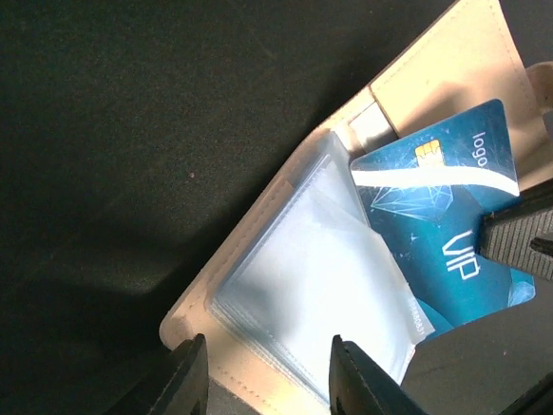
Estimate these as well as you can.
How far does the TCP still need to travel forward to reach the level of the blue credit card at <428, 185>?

4.9 cm

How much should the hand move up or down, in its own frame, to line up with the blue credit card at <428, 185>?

up 3.1 cm

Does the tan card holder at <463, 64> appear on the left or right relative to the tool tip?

right

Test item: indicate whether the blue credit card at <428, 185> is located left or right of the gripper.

right

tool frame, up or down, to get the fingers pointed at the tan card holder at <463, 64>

up

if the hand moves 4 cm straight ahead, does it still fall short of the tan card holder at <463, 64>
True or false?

true

